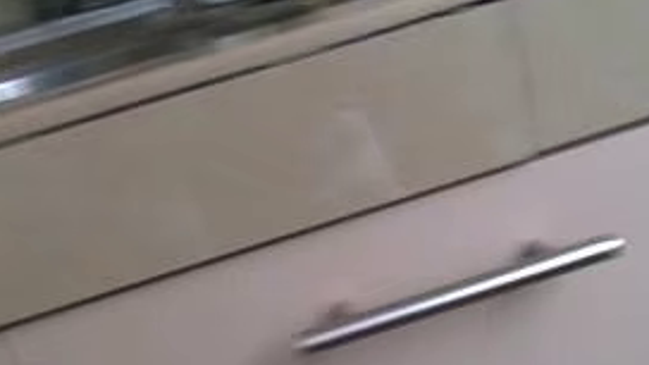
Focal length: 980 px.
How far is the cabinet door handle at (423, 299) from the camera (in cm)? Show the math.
Actual size ≈ 14.8 cm
Opposite edges: (297, 340), (617, 237)
Size in pixels = √((617 − 297)² + (340 − 237)²) = 336 px
Distance = focal length × actual size / size in pixels = 980 × 14.8 / 336 = 43.2 cm
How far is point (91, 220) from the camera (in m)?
0.398
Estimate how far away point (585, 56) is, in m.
0.421
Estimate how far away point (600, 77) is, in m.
0.426
